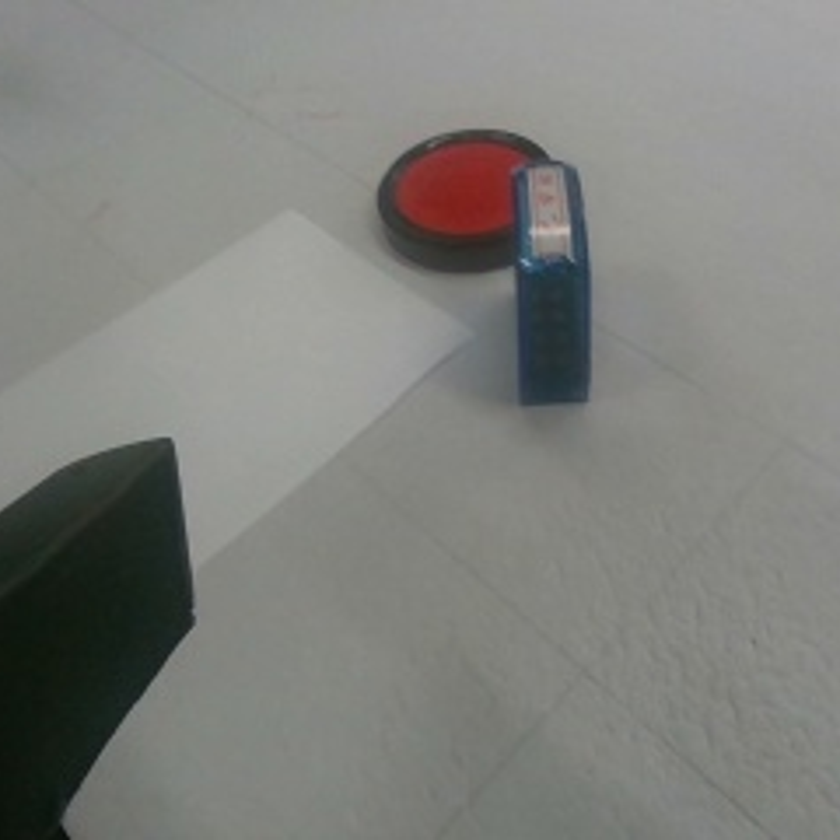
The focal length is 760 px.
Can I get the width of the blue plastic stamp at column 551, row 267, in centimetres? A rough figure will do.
~2 cm
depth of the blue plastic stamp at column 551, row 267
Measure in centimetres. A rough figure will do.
~20 cm
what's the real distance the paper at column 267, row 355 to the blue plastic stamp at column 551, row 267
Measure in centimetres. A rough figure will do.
~11 cm
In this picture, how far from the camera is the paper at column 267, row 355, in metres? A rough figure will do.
~0.26 m
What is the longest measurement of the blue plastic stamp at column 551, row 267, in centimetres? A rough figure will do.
~7 cm
